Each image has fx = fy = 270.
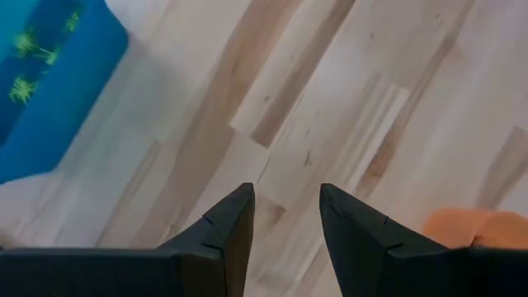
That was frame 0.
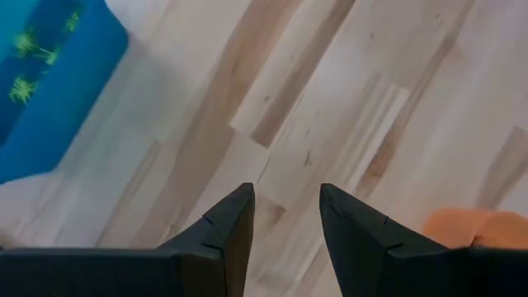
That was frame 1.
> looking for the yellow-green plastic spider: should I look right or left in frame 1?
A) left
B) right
A)
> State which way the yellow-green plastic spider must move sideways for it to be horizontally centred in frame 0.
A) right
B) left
A)
